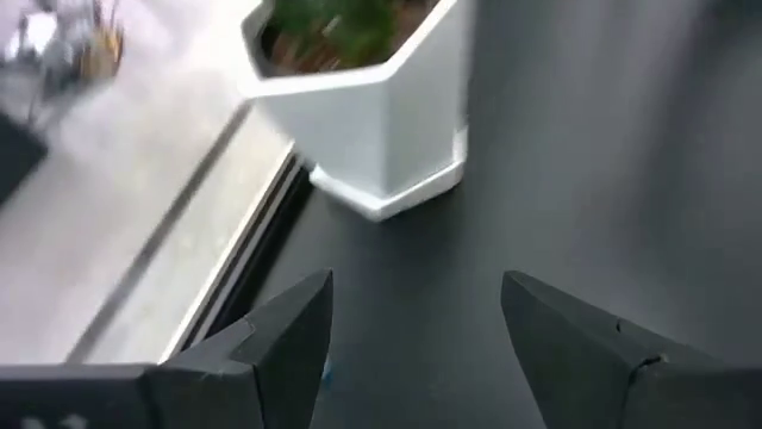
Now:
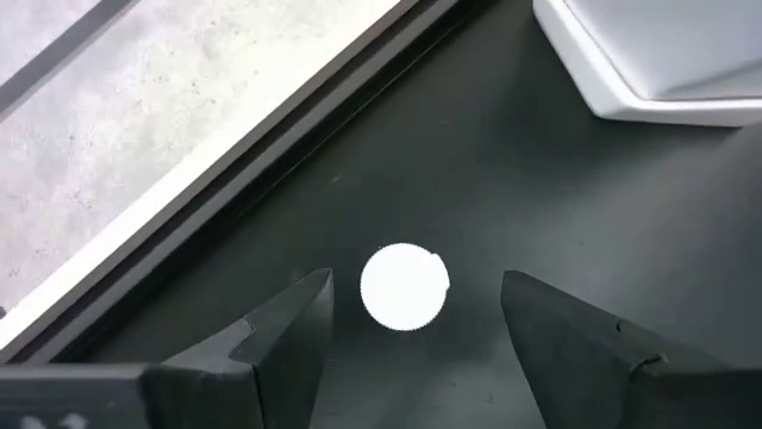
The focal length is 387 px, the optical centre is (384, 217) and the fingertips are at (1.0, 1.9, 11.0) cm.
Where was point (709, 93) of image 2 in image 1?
[414, 180]
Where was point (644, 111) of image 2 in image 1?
[391, 204]
